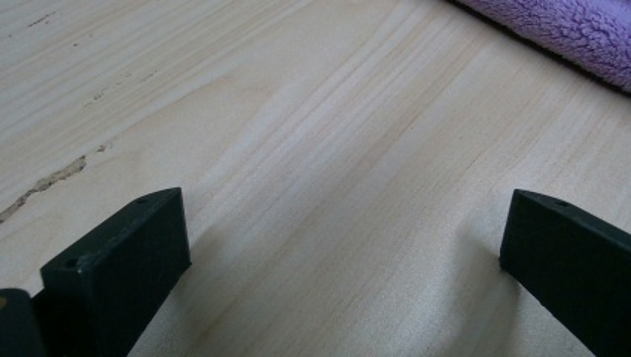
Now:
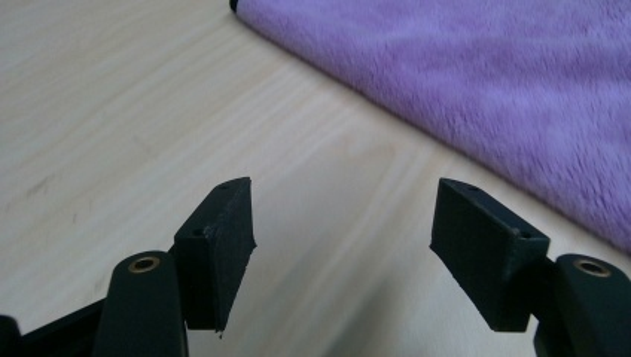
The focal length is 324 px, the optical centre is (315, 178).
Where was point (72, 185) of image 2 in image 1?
[72, 21]
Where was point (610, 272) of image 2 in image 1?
on the gripper
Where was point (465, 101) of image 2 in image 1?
out of view
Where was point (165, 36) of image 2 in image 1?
out of view
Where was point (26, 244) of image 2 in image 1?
[27, 65]
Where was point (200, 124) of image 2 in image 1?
out of view
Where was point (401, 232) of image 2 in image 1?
[401, 63]
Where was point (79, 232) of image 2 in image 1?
[80, 57]
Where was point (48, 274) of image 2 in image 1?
[50, 88]
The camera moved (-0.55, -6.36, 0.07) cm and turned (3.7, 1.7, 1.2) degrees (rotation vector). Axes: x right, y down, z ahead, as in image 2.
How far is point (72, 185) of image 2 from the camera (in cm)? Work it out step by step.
Match in image 1: (72, 21)
Lens distortion: small
With the camera's turn undone = (72, 21) rotated by (-3.7, -1.7, -1.2) degrees = (61, 48)
Parallax in y = 48 − 185 = -137 px
Pixels from centre = 48 − 178 = -130 px
Depth = (focal length × move down − pixels from centre × move ahead) ÷ parallax = (324 × (-6.36) − (-130) × 0.07) ÷ (-137) = (-2060.64 − (-9.1)) ÷ (-137) = -2051.54 ÷ (-137) = 15.0 cm
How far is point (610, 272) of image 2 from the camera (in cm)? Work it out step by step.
Match in image 1: it moves with the camera, so can't triangulate
Depth ≈ 6.3 cm
